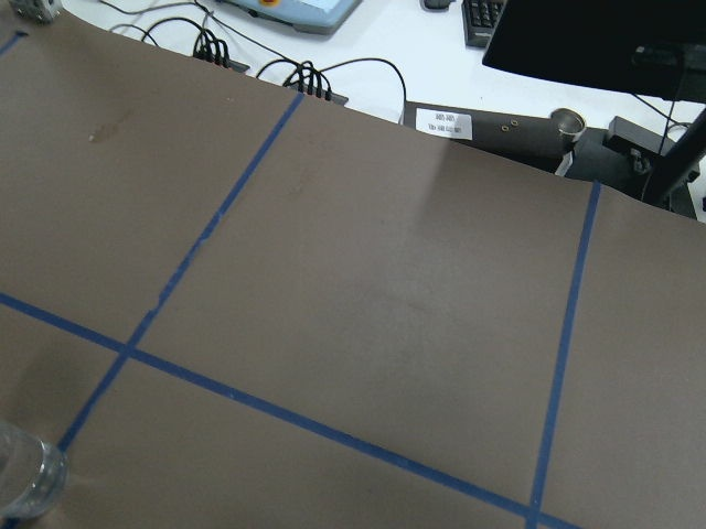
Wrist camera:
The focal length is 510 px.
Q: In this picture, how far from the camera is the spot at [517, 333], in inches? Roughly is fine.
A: Around 21 in.
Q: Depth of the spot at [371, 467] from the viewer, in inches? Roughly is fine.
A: Around 18 in.
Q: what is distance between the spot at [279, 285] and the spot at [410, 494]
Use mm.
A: Around 238 mm.
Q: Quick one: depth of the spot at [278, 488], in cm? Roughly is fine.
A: Around 44 cm.
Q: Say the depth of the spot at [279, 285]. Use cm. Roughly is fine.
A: Around 54 cm.
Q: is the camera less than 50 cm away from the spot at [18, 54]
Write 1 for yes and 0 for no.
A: 0
